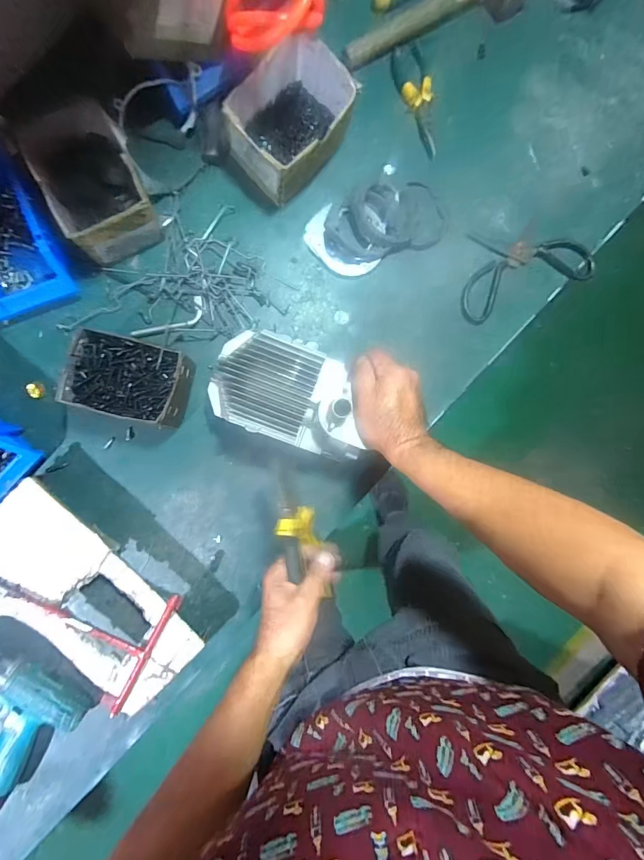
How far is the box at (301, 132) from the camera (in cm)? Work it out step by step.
Opposite edges: (237, 170), (343, 64)
Physical size across the line of sight ≈ 20.0 cm
Size in the image = √((343 - 237)² + (170 - 64)²) = 150 px
Focal length ≈ 410 px
Distance = focal length · physical size / size in the image = 410 · 20.0 / 150 = 54.7 cm
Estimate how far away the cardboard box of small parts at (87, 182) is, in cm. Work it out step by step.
Opposite edges: (51, 111), (125, 260)
Physical size across the line of sight ≈ 21.8 cm
Size in the image = √((125 - 51)² + (260 - 111)²) = 166 px
Distance = focal length · physical size / size in the image = 410 · 21.8 / 166 = 53.8 cm
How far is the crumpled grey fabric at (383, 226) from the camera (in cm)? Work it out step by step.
Opposite edges: (323, 237), (441, 209)
Physical size across the line of sight ≈ 17.8 cm
Size in the image = √((441 - 323)² + (237 - 209)²) = 121 px
Distance = focal length · physical size / size in the image = 410 · 17.8 / 121 = 60.3 cm
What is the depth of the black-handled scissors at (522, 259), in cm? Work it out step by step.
Opposite edges: (469, 277), (592, 277)
Physical size across the line of sight ≈ 18.6 cm
Size in the image = 592 - 469 = 123 px
Distance = focal length · physical size / size in the image = 410 · 18.6 / 123 = 62.0 cm
